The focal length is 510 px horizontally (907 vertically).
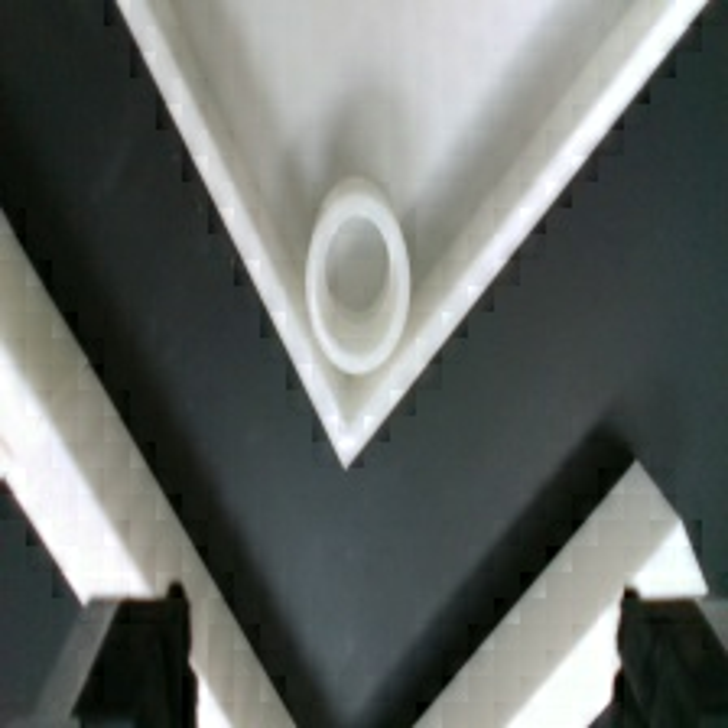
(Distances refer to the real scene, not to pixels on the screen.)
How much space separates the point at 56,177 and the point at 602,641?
0.214 metres

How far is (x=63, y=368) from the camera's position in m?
0.180

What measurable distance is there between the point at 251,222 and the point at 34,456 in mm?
86

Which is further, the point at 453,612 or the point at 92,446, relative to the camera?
the point at 453,612

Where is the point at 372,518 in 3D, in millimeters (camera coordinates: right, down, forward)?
(1, 36, 207)

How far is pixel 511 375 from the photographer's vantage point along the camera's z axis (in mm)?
199

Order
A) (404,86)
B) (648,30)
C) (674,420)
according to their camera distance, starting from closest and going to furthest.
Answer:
(648,30) → (404,86) → (674,420)

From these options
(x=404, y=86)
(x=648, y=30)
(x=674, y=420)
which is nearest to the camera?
(x=648, y=30)

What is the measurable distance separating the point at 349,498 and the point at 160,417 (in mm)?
74

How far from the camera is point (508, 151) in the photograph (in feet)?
0.603

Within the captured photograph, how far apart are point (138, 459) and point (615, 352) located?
184 mm

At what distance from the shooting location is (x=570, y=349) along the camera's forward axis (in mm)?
198

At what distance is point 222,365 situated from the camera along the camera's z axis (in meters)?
0.194

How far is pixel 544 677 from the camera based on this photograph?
0.187 meters

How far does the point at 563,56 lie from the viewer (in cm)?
17.9

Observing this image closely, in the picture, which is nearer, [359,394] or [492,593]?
[359,394]

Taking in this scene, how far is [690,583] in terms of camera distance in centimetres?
18.3

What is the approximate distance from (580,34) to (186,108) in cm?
13.1

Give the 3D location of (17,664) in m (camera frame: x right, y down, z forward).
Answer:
(-0.145, 0.071, 0.212)

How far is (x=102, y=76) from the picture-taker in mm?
176

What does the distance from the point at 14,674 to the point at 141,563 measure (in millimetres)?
83

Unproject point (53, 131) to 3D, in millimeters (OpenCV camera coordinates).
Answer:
(-109, -44, 178)

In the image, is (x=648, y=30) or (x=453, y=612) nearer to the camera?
(x=648, y=30)
